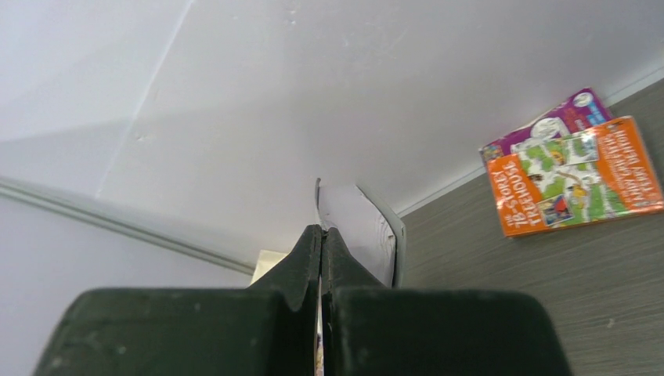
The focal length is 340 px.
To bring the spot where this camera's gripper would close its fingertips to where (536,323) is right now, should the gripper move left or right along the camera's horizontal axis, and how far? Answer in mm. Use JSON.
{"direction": "right", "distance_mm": 23}

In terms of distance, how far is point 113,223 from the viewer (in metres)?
0.889

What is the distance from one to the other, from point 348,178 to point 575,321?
1.502 feet

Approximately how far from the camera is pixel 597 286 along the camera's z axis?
17.71 inches

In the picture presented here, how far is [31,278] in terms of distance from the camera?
75.5cm

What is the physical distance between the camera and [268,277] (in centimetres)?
8.9

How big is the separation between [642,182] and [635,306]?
6.17 inches

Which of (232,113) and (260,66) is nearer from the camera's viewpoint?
(260,66)

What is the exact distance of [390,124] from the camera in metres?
0.618

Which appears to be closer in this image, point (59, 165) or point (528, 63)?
point (528, 63)

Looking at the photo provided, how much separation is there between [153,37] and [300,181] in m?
0.382

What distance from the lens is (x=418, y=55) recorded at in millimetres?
507

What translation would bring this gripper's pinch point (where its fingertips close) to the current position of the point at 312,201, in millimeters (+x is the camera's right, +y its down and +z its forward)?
(-33, 4, 664)

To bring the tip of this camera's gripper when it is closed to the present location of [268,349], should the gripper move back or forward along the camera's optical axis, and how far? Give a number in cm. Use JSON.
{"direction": "back", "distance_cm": 11.5}

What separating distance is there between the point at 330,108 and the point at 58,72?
0.455 meters

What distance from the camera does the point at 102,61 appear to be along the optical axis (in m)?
0.536

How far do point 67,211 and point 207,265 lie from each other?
38.3cm

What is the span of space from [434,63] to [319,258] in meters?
0.495

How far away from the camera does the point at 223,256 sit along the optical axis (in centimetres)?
104.2

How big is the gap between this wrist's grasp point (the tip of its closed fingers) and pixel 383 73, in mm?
445

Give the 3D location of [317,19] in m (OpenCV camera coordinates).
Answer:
(-0.014, -0.242, 0.471)

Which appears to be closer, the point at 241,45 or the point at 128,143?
the point at 241,45

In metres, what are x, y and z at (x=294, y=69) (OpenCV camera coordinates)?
(-0.052, -0.195, 0.535)

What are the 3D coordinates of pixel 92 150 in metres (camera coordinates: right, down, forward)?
(-0.489, -0.086, 0.698)

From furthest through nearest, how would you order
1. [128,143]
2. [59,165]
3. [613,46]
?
[59,165]
[128,143]
[613,46]

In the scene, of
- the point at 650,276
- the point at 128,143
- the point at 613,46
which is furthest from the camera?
the point at 128,143

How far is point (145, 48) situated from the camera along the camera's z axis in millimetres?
515
